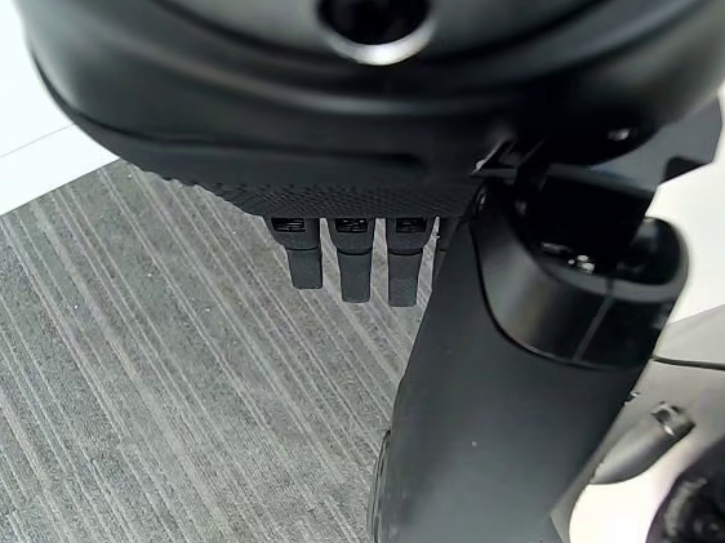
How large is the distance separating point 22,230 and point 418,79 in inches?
30.79

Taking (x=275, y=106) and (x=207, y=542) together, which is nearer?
(x=275, y=106)

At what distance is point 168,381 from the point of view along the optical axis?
0.57 meters

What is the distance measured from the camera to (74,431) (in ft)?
1.78

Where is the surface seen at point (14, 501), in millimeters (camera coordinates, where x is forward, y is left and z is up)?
(511, 449, -298)

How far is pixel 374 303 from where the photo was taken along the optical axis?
0.62m

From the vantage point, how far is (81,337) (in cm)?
58.3

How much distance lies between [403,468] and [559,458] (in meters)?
0.04

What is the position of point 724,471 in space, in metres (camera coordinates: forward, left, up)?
(0.073, -0.075, -0.041)

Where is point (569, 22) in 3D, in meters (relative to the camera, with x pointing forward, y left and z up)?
(0.043, -0.023, 0.028)

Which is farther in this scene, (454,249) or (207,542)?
(207,542)

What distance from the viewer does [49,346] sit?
577 millimetres

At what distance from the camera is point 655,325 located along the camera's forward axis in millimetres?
48

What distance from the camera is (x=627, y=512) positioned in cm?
8.8

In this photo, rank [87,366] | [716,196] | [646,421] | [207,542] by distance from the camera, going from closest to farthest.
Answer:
[646,421]
[716,196]
[207,542]
[87,366]

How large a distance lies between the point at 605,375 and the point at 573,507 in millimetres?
76

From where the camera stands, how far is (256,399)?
0.57m

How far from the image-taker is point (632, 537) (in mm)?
86

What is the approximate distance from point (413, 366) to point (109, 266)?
670 mm

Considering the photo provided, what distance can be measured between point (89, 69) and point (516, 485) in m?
0.09

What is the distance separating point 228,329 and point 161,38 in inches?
23.20

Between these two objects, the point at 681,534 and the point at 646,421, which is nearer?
the point at 681,534

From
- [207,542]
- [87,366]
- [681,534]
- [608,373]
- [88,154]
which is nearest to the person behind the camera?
[608,373]
